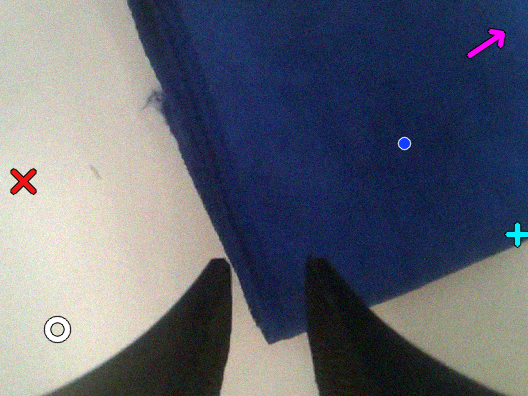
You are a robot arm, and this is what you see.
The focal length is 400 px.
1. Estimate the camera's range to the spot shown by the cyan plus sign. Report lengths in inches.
Around 7.0 in.
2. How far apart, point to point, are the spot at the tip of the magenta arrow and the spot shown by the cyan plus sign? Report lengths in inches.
Around 3.4 in.
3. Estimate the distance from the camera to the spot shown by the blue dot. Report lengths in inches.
Around 6.6 in.
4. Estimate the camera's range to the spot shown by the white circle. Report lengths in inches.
Around 6.5 in.
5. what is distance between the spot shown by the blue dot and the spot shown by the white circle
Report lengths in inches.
Around 6.3 in.
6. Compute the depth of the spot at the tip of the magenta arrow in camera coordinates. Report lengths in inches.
Around 6.8 in.
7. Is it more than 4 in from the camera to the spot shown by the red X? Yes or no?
Yes.
